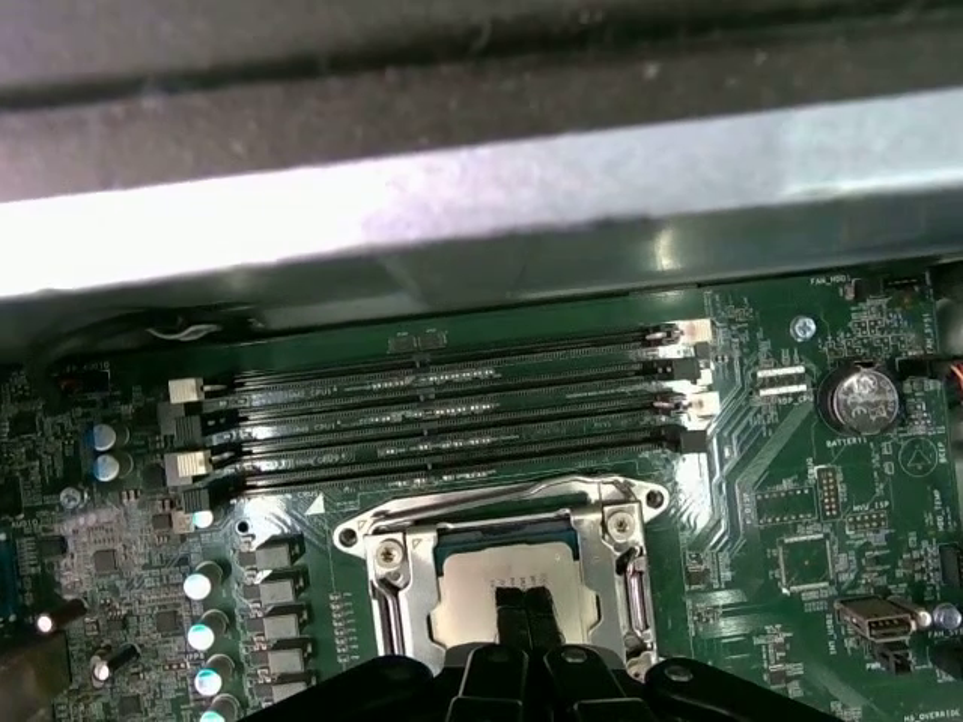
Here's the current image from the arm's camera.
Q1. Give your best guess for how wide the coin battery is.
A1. Around 24 millimeters across.

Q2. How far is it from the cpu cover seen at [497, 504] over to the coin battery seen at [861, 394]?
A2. It comes to 115 millimeters.

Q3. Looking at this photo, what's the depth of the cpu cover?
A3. Depth: 180 millimeters.

